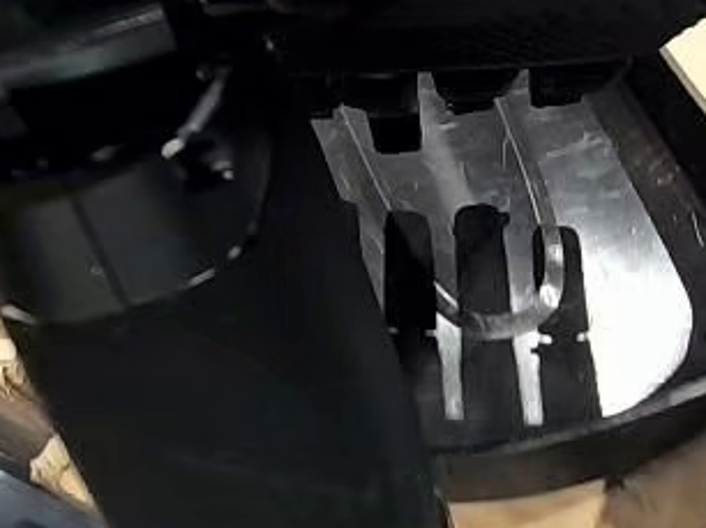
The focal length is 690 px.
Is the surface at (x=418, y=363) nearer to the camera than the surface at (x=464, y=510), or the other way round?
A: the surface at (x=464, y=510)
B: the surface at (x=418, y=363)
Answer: A
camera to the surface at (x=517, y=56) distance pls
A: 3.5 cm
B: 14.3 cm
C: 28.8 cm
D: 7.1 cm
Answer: D
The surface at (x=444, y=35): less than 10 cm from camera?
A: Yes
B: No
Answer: A
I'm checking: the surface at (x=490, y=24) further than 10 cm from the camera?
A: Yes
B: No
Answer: B
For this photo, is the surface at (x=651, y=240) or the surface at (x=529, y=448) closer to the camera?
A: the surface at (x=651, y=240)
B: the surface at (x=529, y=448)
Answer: B
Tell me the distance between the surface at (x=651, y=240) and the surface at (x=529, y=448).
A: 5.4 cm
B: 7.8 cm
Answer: B
